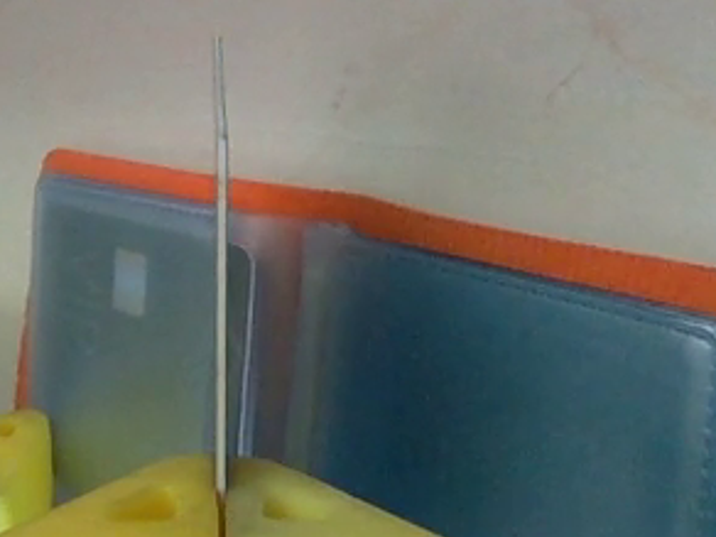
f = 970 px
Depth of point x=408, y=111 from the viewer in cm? 13.8
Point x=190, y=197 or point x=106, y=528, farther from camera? point x=190, y=197
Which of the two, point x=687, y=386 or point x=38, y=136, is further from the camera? point x=38, y=136
